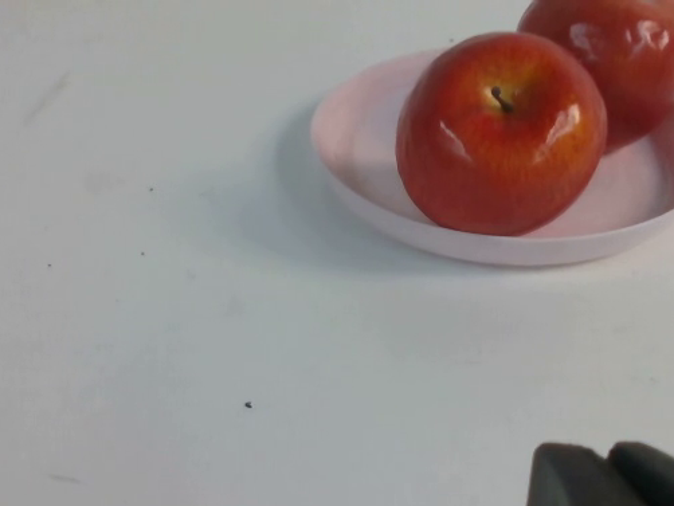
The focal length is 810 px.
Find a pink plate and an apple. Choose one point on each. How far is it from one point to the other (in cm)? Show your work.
Pink plate: pixel (641, 188), depth ≈ 37.1 cm
Apple: pixel (500, 144), depth ≈ 30.3 cm
Offset in the image plane ≈ 8.2 cm
Depth offset = 37.1 − 30.3 = 6.8 cm
Distance = √(offset in the image plane² + depth offset²) = √(8.2² + 6.8²) = 10.7 cm
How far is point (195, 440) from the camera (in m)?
0.28
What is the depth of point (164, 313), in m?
0.34
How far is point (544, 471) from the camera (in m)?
0.11
